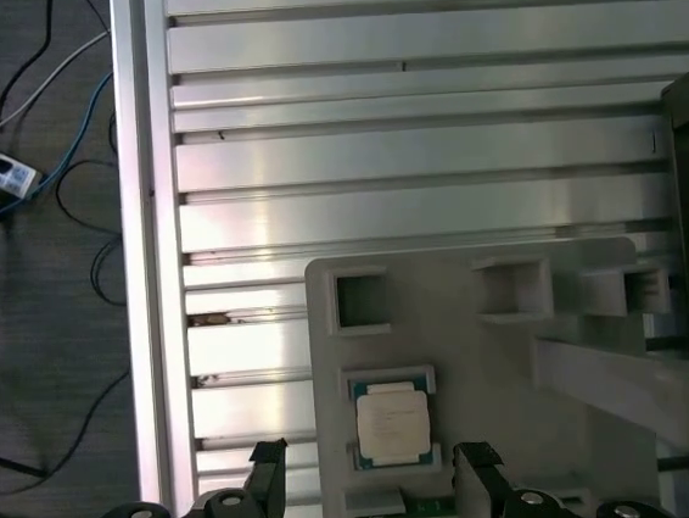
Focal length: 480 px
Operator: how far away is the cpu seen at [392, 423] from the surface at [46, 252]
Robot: Approximately 1107 millimetres.
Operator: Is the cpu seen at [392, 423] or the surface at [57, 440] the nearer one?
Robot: The cpu seen at [392, 423].
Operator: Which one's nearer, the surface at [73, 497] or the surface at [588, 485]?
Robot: The surface at [588, 485].
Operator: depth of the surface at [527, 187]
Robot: Approximately 320 millimetres.
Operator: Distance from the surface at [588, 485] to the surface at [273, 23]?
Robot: Approximately 365 millimetres.
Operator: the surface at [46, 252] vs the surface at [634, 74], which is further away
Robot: The surface at [46, 252].
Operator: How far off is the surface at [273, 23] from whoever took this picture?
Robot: Approximately 322 millimetres.
